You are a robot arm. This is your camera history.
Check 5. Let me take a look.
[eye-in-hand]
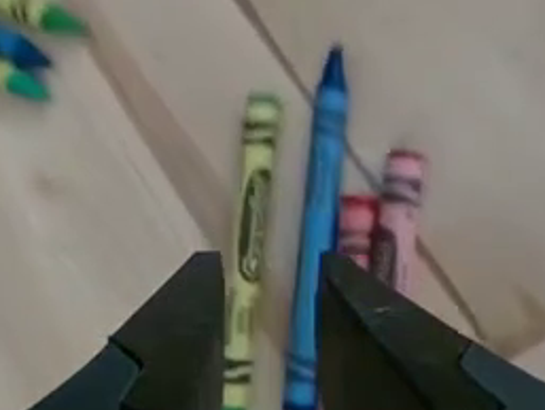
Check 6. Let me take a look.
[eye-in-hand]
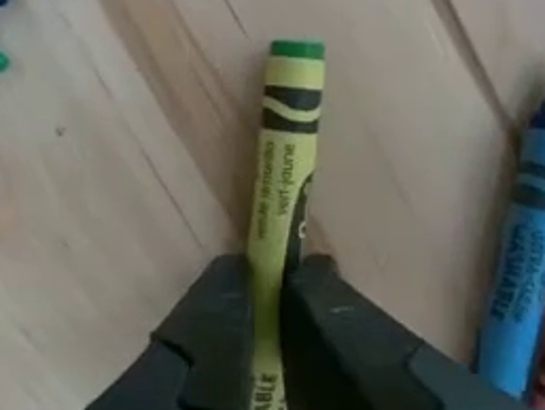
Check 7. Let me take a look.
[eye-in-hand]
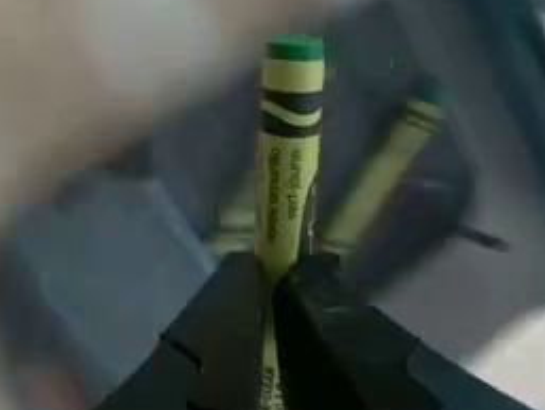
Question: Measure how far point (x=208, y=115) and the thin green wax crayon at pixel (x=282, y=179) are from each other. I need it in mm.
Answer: 158 millimetres.

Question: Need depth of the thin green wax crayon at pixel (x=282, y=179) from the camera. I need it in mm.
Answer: 101 millimetres.

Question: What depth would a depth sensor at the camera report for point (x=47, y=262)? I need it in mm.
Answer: 240 millimetres.

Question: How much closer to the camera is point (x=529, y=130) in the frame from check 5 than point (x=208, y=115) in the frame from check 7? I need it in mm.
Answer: 89 millimetres.

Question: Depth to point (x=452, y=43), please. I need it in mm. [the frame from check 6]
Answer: 106 millimetres.

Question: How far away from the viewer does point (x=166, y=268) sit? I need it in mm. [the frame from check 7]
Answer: 258 millimetres.

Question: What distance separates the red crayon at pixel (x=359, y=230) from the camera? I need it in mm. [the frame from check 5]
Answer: 169 millimetres.

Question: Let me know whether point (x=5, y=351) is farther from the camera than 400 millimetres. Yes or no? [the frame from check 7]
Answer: No.

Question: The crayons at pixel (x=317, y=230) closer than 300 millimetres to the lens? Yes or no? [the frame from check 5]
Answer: Yes.

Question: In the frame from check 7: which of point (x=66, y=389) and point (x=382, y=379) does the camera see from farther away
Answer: Point (x=66, y=389).

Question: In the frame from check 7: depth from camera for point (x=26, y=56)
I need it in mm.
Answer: 225 millimetres.

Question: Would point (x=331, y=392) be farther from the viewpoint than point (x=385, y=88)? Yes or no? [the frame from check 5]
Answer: No.

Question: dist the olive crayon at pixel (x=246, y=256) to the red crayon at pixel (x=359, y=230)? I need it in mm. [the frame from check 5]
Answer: 30 millimetres.

